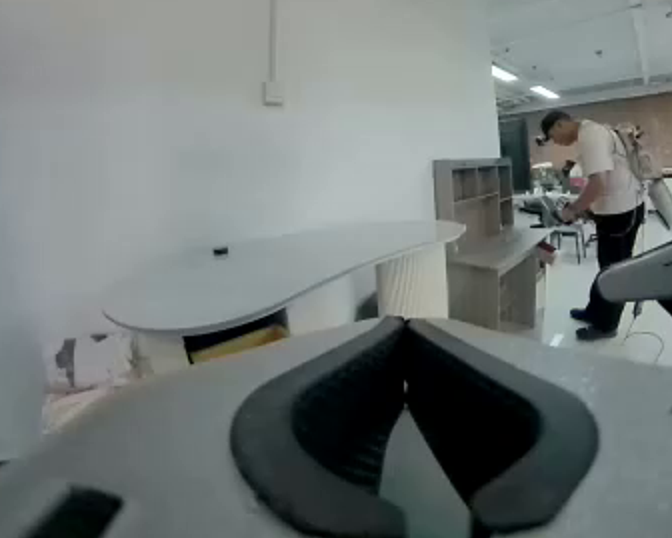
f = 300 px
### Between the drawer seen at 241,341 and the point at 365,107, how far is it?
Best guess: 121.8 centimetres.

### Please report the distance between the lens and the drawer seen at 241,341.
Around 76.8 centimetres.

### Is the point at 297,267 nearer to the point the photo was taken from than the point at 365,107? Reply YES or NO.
YES

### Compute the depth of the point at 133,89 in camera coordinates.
84.0 centimetres.

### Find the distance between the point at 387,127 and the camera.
Close to 148.0 centimetres.

